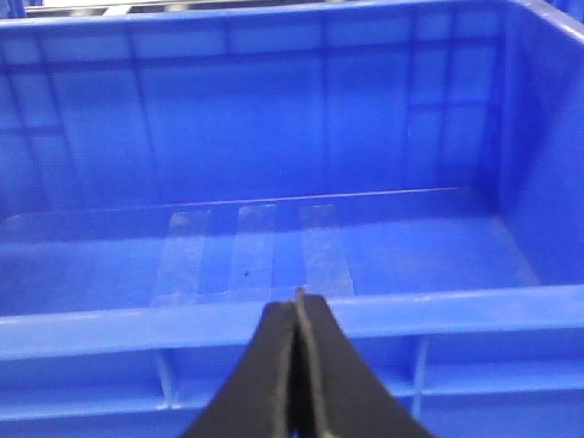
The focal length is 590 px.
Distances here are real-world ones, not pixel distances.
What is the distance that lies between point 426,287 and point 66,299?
0.244m

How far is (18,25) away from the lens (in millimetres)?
406

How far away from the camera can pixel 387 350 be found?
167 millimetres

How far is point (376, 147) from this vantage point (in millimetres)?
471

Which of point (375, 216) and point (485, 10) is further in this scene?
point (375, 216)

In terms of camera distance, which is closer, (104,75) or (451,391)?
(451,391)

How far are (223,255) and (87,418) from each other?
0.872ft

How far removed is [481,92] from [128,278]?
0.297 m

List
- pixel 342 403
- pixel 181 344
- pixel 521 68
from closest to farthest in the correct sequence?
1. pixel 342 403
2. pixel 181 344
3. pixel 521 68

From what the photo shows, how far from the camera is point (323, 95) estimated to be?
0.443 metres

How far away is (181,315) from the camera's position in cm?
15.6

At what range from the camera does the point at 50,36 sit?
409 millimetres

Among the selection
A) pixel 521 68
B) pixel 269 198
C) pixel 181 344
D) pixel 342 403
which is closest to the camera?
pixel 342 403

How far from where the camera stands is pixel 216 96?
17.25 inches

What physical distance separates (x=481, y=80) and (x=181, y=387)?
0.360 metres

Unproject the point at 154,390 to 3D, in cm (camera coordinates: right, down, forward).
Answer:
(-3.8, 4.8, 16.9)

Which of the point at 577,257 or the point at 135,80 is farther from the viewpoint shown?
the point at 135,80

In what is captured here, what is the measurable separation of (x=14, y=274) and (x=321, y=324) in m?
0.387

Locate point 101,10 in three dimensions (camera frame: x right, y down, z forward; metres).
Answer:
(-0.346, -0.378, 1.048)

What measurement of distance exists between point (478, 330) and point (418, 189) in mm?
352

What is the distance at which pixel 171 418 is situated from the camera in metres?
0.174

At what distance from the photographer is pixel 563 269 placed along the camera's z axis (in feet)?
1.185

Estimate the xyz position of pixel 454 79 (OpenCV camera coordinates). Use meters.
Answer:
(0.123, -0.105, 0.443)
